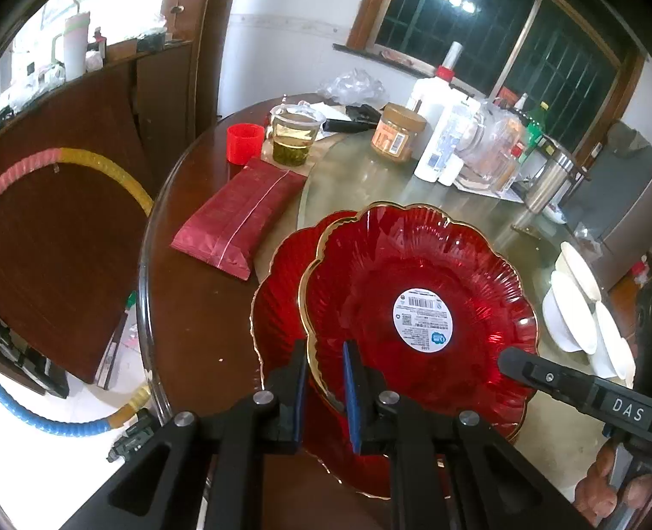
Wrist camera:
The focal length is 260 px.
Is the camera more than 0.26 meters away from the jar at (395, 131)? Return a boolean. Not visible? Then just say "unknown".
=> true
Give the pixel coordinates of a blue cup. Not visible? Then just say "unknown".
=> unknown
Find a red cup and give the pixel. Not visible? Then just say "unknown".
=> (244, 142)
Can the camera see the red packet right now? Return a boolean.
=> true
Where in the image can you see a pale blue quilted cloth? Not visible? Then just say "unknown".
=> unknown
